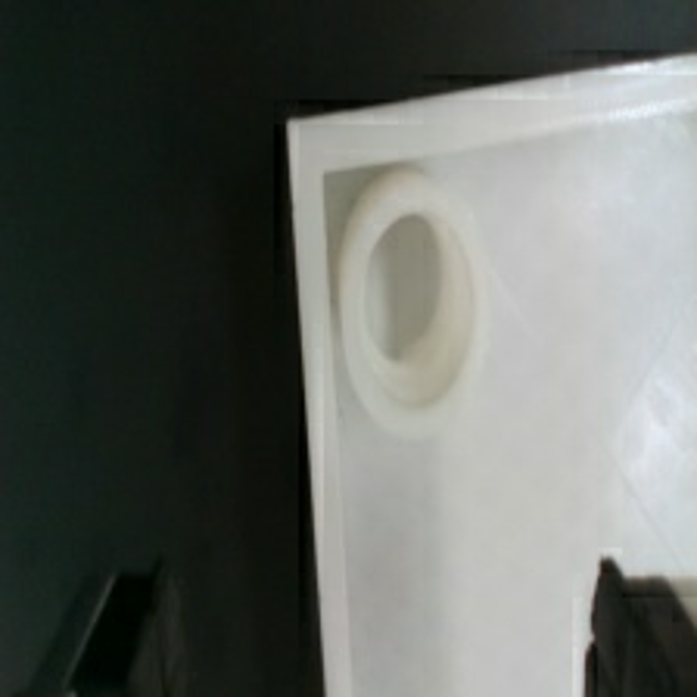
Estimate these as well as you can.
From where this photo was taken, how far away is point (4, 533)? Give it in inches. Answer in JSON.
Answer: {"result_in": 5.4}
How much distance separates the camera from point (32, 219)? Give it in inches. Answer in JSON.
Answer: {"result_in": 5.0}
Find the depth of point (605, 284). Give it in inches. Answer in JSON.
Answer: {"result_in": 5.4}
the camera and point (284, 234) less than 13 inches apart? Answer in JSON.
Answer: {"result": true}
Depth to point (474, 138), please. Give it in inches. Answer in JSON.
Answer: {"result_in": 5.1}
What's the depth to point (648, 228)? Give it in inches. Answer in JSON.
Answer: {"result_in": 5.4}
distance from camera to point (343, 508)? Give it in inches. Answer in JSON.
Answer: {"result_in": 5.6}
